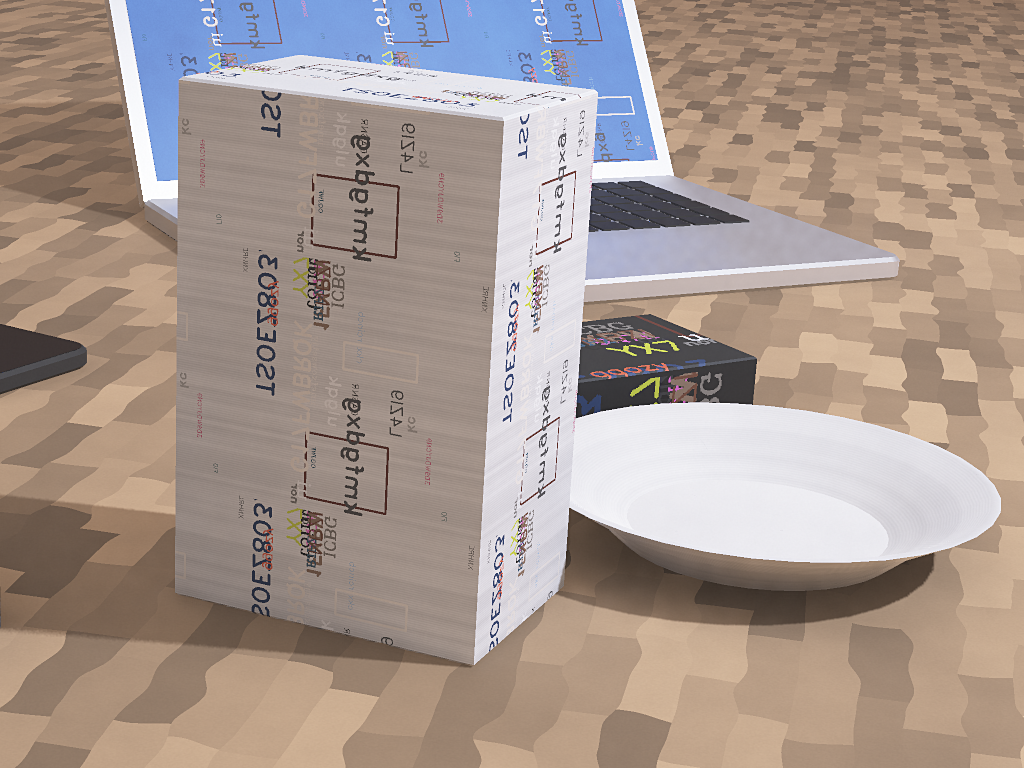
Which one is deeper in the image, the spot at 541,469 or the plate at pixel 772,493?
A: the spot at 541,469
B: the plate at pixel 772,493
B
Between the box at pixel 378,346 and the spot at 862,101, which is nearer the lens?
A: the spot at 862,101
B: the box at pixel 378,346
B
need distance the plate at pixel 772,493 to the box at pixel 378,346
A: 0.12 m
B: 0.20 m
B
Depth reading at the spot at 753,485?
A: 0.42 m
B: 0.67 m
B
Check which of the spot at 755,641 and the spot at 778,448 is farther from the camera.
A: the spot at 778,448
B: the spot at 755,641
A
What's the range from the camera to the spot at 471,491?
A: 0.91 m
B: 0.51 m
B
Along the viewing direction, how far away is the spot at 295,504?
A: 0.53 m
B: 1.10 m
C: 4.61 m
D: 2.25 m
A
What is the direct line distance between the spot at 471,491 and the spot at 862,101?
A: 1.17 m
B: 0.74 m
A
